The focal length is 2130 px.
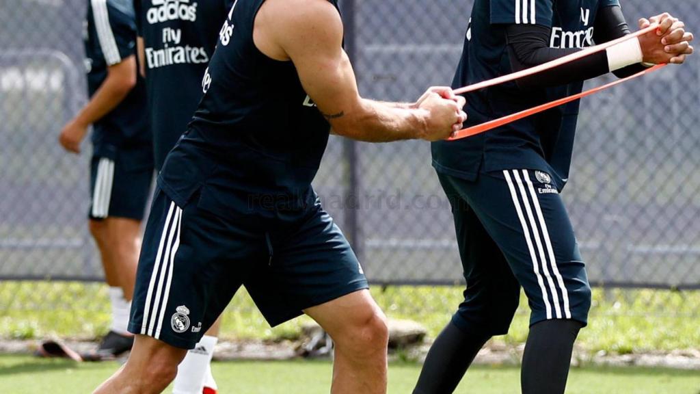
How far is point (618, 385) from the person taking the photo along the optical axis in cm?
980

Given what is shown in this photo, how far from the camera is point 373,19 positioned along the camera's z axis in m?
11.6

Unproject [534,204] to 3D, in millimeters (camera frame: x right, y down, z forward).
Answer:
(588, 23, 6797)

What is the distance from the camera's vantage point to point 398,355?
1116 centimetres

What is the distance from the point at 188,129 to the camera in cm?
647

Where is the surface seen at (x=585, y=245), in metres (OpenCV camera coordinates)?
(1.27, 0.26, 11.49)

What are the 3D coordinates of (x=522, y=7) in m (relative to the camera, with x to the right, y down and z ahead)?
(0.54, -0.59, 6.63)

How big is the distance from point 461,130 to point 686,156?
15.6 ft

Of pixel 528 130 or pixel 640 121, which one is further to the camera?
pixel 640 121

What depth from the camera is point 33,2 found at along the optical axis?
1290 centimetres

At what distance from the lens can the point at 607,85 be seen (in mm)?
7363

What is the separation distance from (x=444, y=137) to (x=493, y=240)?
43.9 inches

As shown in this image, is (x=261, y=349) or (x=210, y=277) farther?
(x=261, y=349)

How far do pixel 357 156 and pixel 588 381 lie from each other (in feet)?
7.63

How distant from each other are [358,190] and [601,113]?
4.57ft

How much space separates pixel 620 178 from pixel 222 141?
18.3 ft

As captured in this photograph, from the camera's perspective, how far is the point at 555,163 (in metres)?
7.27

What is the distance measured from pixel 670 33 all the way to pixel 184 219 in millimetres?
1704

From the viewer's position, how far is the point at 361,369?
657cm

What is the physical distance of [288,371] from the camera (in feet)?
35.2

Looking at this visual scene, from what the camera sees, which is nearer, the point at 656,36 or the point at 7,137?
the point at 656,36
